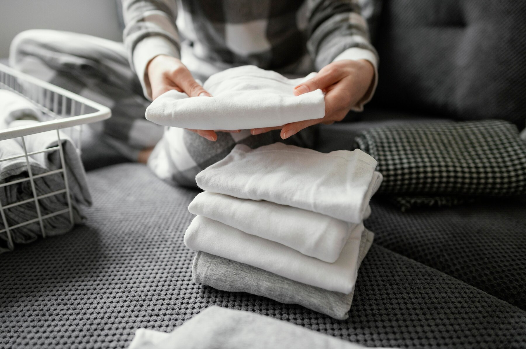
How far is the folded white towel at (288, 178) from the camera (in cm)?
43.9
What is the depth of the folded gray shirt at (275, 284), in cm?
43.6
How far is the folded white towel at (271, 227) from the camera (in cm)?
40.7
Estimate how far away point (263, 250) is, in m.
0.425
